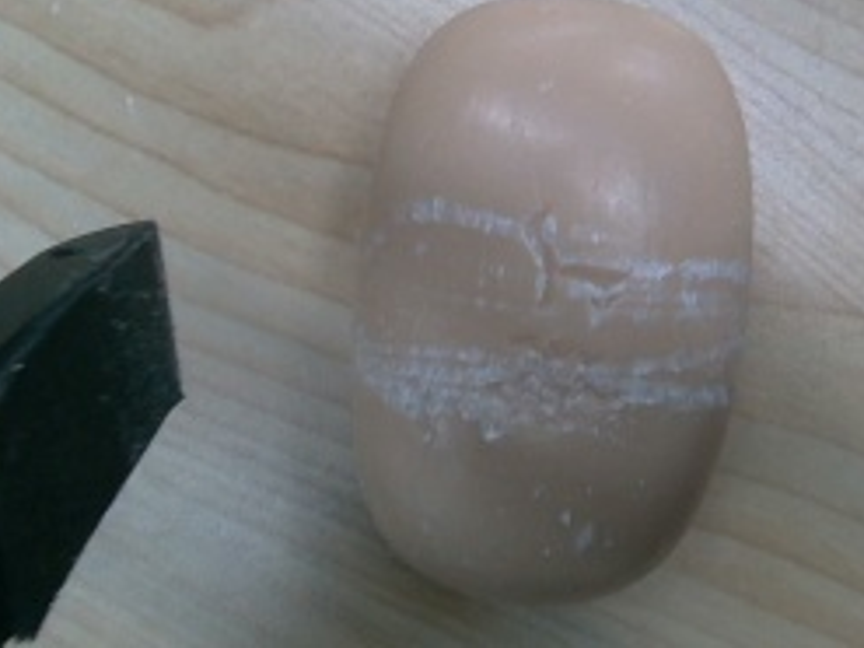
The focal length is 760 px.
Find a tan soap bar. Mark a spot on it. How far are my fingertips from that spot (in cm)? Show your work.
Where the fingertips would meet: at (552, 271), depth ≈ 11.2 cm
Tan soap bar: at (554, 288), depth ≈ 10.2 cm
Forward = object depth - fingertip depth = 10.2 - 11.2 = -1.0 cm
Right of the fingertips ≈ 0.0 cm
Down from the fingertips ≈ 0.2 cm
Distance = √(forward² + right² + down²) = √((-1.0)² + 0.0² + 0.2²) = 1.0 cm
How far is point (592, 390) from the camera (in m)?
0.10
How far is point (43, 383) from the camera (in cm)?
6.7
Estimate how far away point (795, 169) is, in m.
0.13
